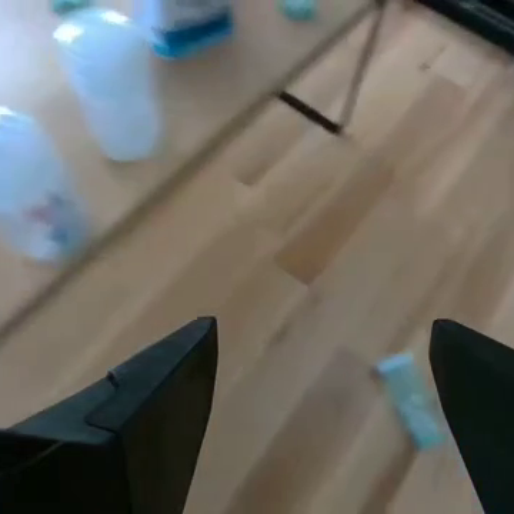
[request] What planar nudge makes the fingers point straight at the white bottle at (x=106, y=52)?
Options: left 8 cm; up 7 cm | left 8 cm; down 7 cm | right 8 cm; up 7 cm | right 8 cm; down 7 cm
[reply] left 8 cm; up 7 cm
[request] From the camera, how far is the white bottle at (x=106, y=52)?
Options: 35 cm | 18 cm | 137 cm | 69 cm
[reply] 18 cm
